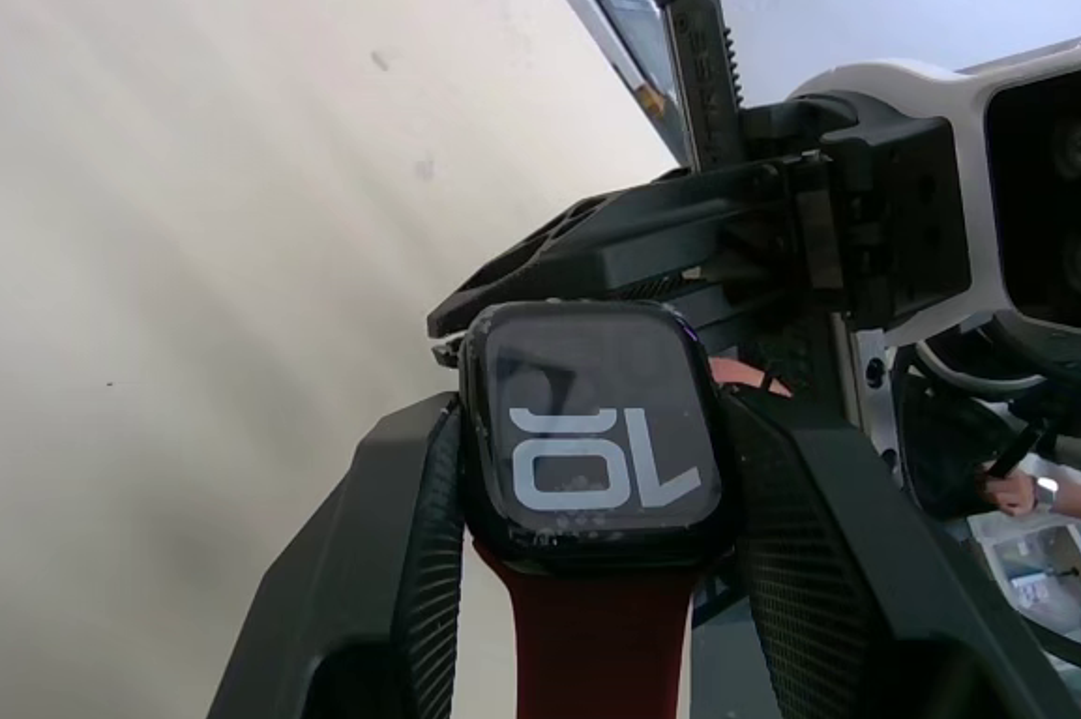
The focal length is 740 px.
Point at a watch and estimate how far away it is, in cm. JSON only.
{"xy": [600, 489], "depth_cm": 8.6}
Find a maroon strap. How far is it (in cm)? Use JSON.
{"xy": [600, 639], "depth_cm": 8.7}
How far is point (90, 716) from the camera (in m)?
0.113
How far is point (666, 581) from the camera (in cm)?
8.5
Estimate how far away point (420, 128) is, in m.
0.267
